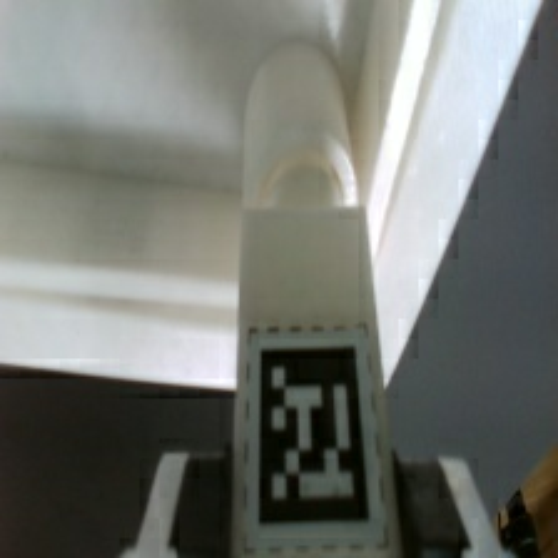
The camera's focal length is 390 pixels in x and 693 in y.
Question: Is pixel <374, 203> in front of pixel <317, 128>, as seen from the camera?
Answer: No

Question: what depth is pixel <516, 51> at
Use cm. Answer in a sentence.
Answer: Relative to the camera, pixel <516, 51> sits at a depth of 9.6 cm.

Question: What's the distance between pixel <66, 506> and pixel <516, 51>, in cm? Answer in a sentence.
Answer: The Euclidean distance from pixel <66, 506> to pixel <516, 51> measures 26.7 cm.

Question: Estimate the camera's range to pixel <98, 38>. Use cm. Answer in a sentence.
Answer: Relative to the camera, pixel <98, 38> sits at a depth of 11.5 cm.

